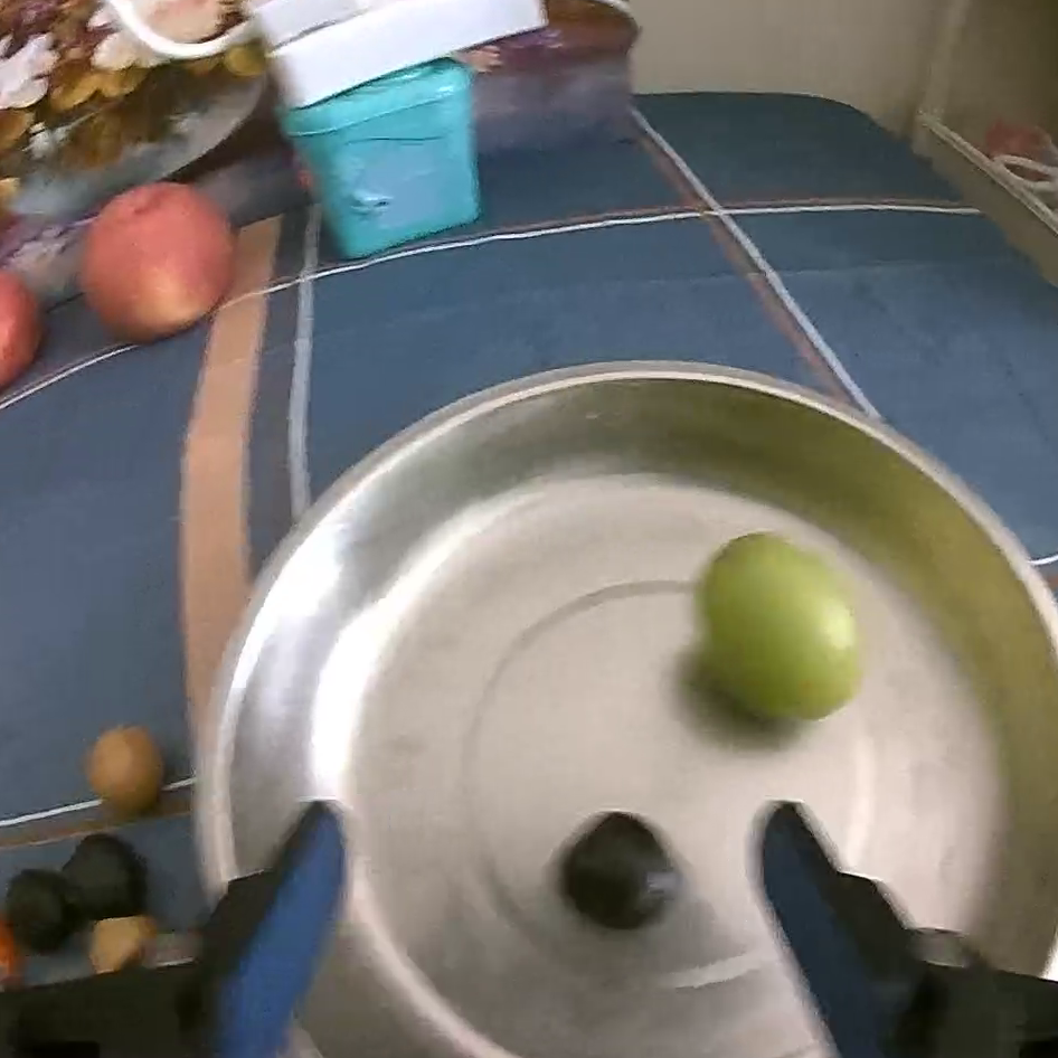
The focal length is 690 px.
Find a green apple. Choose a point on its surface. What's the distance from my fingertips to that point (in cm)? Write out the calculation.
Where the fingertips would meet: pixel (553, 821), depth ≈ 12.9 cm
Green apple: pixel (776, 619), depth ≈ 15.7 cm
Ahead = object depth - fingertip depth = 15.7 - 12.9 = 2.8 cm
Right of the fingertips ≈ 5.3 cm
Down from the fingertips ≈ -3.9 cm
Total distance = √(ahead² + right² + down²) = √(2.8² + 5.3² + (-3.9)²) = 7.2 cm
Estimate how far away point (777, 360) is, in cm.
24.0
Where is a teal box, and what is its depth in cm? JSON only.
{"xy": [385, 150], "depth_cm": 23.7}
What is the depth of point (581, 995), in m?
0.157
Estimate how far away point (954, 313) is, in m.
0.255
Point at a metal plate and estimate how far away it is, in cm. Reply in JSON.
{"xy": [460, 654], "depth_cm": 19.7}
